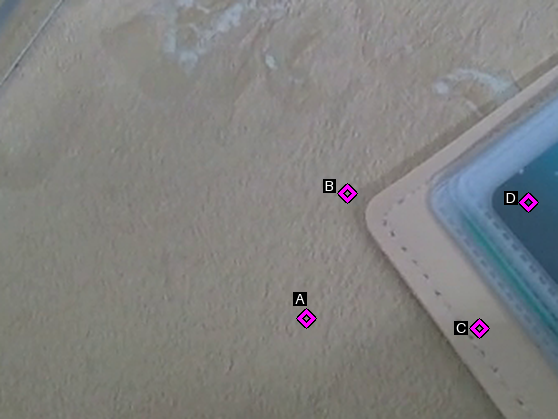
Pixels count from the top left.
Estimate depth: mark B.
12.0 centimeters
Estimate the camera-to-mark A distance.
11.9 centimeters
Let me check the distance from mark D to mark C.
2.3 centimeters
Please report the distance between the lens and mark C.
11.1 centimeters
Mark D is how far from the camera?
10.7 centimeters
